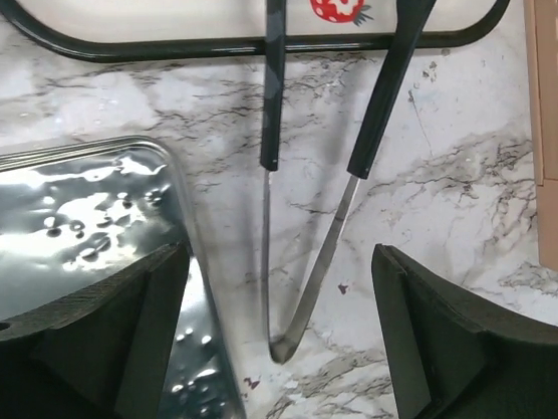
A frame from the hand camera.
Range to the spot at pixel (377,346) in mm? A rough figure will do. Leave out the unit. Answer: 255
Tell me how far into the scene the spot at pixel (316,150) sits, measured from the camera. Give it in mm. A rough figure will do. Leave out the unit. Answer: 221
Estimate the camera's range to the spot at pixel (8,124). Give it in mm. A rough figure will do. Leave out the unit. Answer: 182
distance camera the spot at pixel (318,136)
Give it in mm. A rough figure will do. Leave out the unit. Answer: 220
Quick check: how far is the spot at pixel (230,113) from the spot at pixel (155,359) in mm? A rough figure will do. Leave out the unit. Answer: 129
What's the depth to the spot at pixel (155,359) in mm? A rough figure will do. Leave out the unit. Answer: 118
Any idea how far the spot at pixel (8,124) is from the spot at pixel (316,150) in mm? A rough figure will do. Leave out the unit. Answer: 149
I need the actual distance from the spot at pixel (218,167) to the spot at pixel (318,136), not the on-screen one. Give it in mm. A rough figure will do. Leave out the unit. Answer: 58
